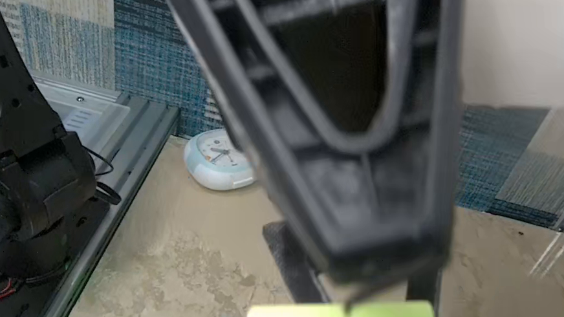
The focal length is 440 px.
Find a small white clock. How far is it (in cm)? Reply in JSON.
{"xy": [216, 165], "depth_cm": 58.9}
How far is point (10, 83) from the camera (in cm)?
33.0
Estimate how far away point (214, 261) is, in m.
0.511
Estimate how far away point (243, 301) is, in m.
0.483
